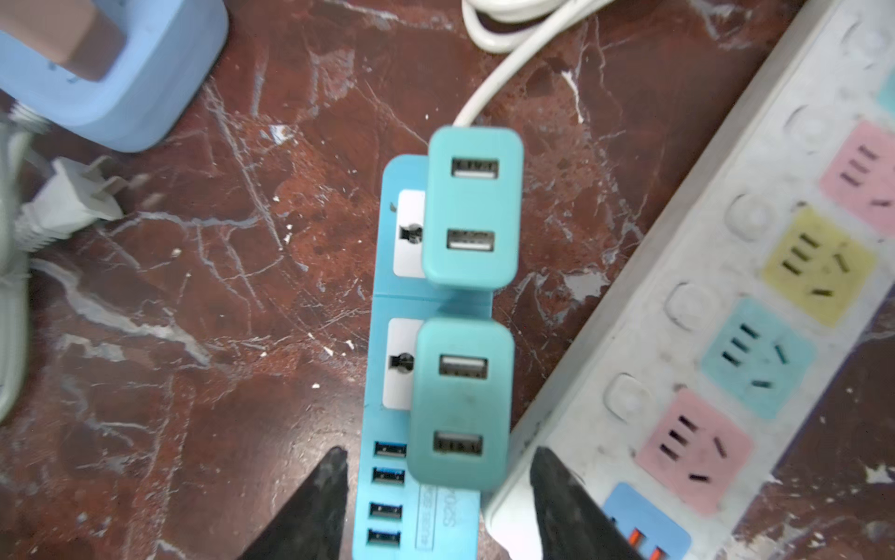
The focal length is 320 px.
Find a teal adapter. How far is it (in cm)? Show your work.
Pixel: (473, 189)
Opposite edges: (468, 288), (477, 127)
Apparent size = √((477 - 468)² + (288 - 127)²) = 161 px
Physical size ≈ 4.0 cm
Depth = focal length · physical size / apparent size = 320 · 4.0 / 161 = 8.0 cm
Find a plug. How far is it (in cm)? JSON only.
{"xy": [72, 201], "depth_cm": 14.9}
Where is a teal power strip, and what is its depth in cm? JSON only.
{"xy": [415, 520], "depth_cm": 12.3}
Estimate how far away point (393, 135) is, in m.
0.165
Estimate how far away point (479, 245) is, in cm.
8.4
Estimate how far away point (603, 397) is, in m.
0.124
